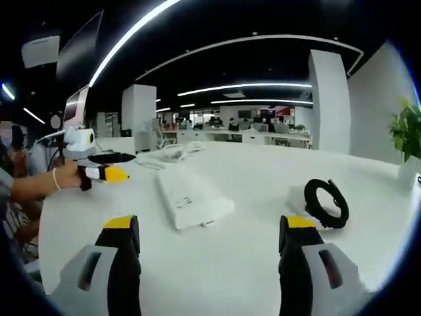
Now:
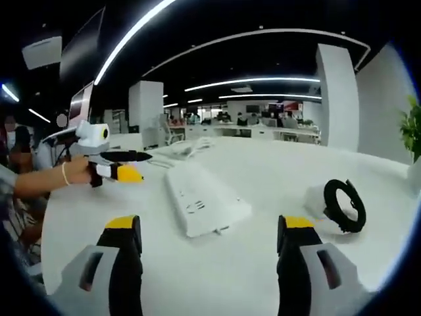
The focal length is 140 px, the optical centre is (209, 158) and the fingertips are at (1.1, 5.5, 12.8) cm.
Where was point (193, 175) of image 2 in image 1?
[183, 177]
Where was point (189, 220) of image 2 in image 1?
[177, 214]
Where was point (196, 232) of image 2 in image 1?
[183, 225]
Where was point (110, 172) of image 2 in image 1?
[99, 174]
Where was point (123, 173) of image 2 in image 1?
[110, 174]
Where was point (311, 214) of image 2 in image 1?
[294, 211]
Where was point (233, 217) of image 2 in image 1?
[218, 213]
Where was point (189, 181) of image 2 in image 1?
[179, 182]
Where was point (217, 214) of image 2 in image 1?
[203, 209]
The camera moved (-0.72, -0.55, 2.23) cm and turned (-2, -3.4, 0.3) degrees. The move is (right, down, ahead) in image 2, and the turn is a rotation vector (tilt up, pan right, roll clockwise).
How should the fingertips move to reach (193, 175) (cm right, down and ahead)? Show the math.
Match in image 1: (183, 177)
Lens distortion: small
Without the rotation = (183, 177) rotated by (2, 3.4, -0.3) degrees = (192, 172)
Disparity in y = 172 - 175 = -3 px, too small to triangulate
Depth by eye ≈ 28.9 cm
Right of the camera = (x - centre x) · depth / focal length = (193 - 209) · 28.9 / 140 = -3.3 cm
Down from the camera = (y - centre y) · depth / focal length = (175 - 158) · 28.9 / 140 = 3.5 cm
Offset = (right, down, depth) - fingertips = (-3.3, 3.5, 28.9) - (1.1, 5.5, 12.8) = (-4.4, -2.0, 16.1) cm
Would the fingertips close on that exact spot? no
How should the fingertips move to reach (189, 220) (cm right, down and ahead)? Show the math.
Match in image 1: (177, 214)
Lens distortion: small
Without the rotation = (177, 214) rotated by (2, 3.4, -0.3) degrees = (186, 208)
Disparity in y = 208 - 220 = -12 px
Pixels from centre = 208 - 158 = 50 px
Depth = (focal length · move down - pixels from centre · move ahead) / disparity = (140 · (-0.55) - 50 · 2.23) / (-12) = (-77 - 111.5) / (-12) = -188.5 / (-12) = 15.7 cm
Right of the camera ≈ -2.4 cm
Down from the camera ≈ 7.6 cm
Offset = (right, down, depth) - fingertips = (-2.4, 7.6, 15.7) - (1.1, 5.5, 12.8) = (-3.5, 2.1, 2.9) cm
Would the fingertips close on that exact spot? no
